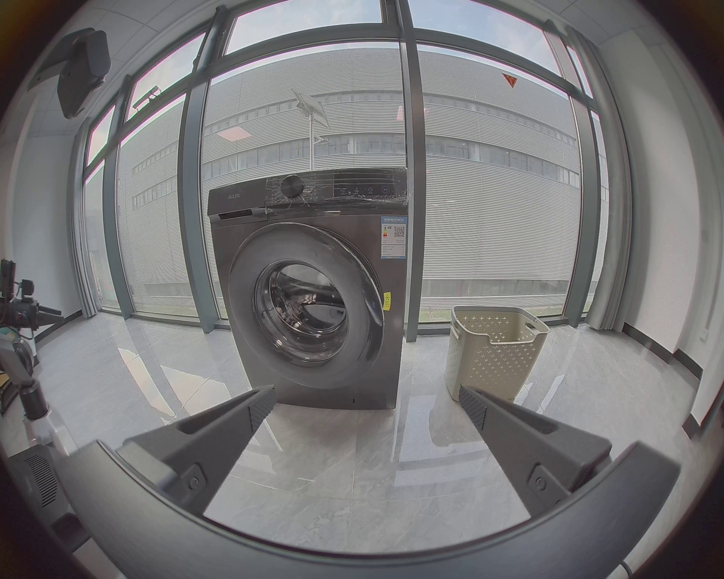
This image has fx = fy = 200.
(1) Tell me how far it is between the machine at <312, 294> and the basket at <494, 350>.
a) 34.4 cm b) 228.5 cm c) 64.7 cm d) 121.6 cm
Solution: c) 64.7 cm
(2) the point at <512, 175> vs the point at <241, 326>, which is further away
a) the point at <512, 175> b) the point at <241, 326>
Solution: a) the point at <512, 175>
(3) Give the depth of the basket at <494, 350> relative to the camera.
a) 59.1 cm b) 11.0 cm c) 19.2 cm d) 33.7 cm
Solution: a) 59.1 cm
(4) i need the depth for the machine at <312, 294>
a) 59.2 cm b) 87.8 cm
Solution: a) 59.2 cm
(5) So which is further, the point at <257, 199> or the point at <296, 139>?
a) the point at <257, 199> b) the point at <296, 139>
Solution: b) the point at <296, 139>
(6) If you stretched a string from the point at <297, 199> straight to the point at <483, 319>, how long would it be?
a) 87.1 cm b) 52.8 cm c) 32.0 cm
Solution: a) 87.1 cm
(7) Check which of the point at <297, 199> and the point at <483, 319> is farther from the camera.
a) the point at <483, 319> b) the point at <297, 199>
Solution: a) the point at <483, 319>
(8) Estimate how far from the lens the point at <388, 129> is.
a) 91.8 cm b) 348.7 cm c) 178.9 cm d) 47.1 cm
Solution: a) 91.8 cm
